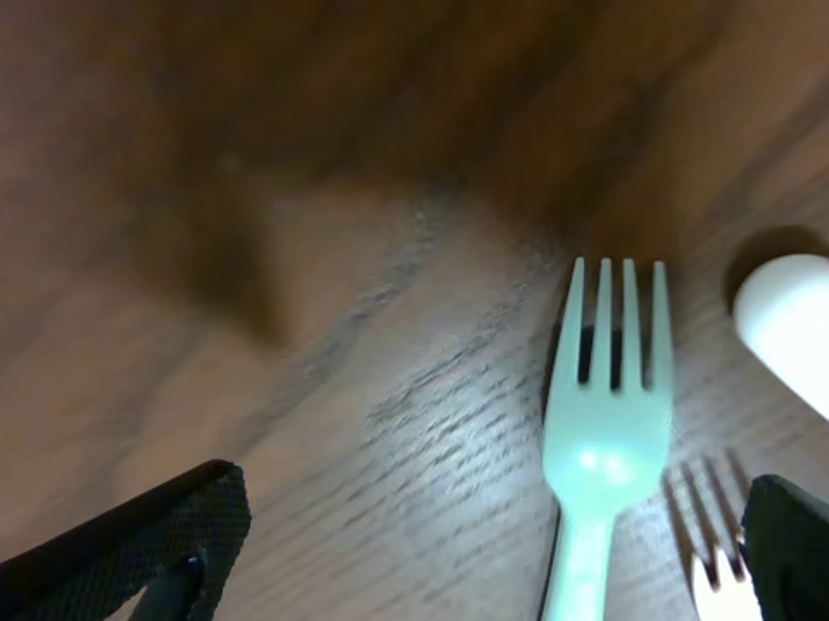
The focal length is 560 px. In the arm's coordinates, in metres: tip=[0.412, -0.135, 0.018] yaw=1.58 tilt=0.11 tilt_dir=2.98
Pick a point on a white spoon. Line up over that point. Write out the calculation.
White spoon: pixel (816, 328)
Going straight down, the gripper lands at: (488, 426)
Gap right in the image: about 0.063 m
Gap up in the image: about 0.025 m
Image right, in the arm's axes = (cos(yaw), sin(yaw)) = (cos(1.58), sin(1.58)) = (-0.009, 1.000)
Image up, in the arm's axes = (-sin(yaw), cos(yaw)) = (-1.000, -0.009)
Move = gap right * image right + gap up * image up = 0.063 * (-0.009, 1.000) + 0.025 * (-1.000, -0.009) = (-0.026, 0.063) m
Target = tip + move = (0.412, -0.135) + (-0.026, 0.063) = (0.386, -0.072) m
Distance to move = sqrt((-0.026)^2 + 0.063^2) = 0.068 m
Lined up before the move (within 0.02 m)? 0.068 >= 0.02, so no
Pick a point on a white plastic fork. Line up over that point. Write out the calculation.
White plastic fork: pixel (608, 423)
Going straight down, the gripper lands at: (488, 426)
Gap right in the image: about 0.023 m
Gap up in the image: about 0.008 m
Image right, in the arm's axes = (cos(yaw), sin(yaw)) = (cos(1.58), sin(1.58)) = (-0.009, 1.000)
Image up, in the arm's axes = (-sin(yaw), cos(yaw)) = (-1.000, -0.009)
Move = gap right * image right + gap up * image up = 0.023 * (-0.009, 1.000) + 0.008 * (-1.000, -0.009) = (-0.008, 0.023) m
Target = tip + move = (0.412, -0.135) + (-0.008, 0.023) = (0.404, -0.112) m
Distance to move = sqrt((-0.008)^2 + 0.023^2) = 0.024 m
Lined up before the move (within 0.02 m)? 0.024 >= 0.02, so no
